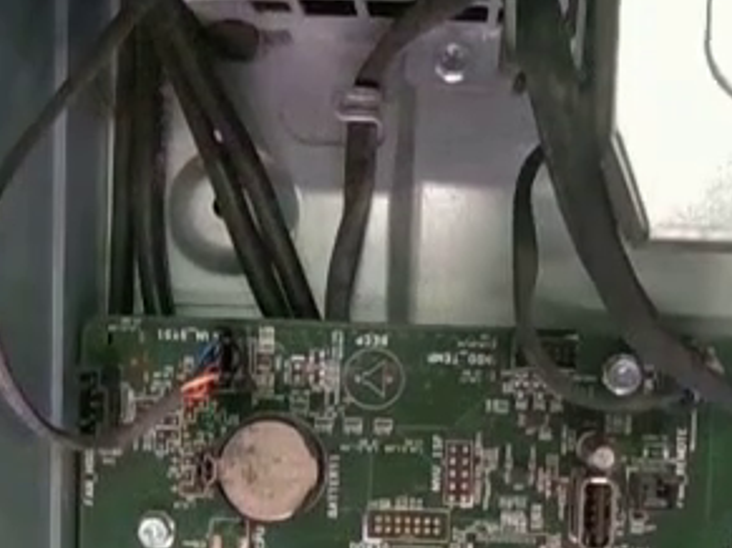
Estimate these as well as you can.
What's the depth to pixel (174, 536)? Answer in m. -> 0.207
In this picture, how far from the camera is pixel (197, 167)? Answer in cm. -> 22.6
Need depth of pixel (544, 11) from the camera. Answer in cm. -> 14.2
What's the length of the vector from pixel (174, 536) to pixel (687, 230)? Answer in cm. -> 13.2
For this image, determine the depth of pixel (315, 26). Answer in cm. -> 22.3
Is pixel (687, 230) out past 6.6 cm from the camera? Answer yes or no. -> Yes.
